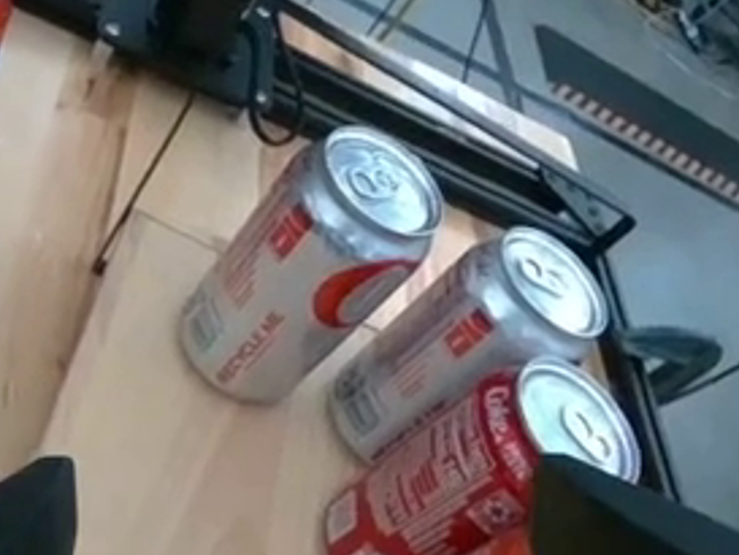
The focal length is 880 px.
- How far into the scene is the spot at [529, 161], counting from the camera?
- Approximately 78.3 centimeters
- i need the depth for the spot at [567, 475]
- Approximately 10.0 centimeters
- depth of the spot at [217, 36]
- Approximately 58.7 centimeters
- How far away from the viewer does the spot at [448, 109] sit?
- Approximately 76.3 centimeters
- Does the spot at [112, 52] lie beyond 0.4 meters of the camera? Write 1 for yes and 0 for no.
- 1
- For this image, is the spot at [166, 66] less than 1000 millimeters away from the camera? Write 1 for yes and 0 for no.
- 1
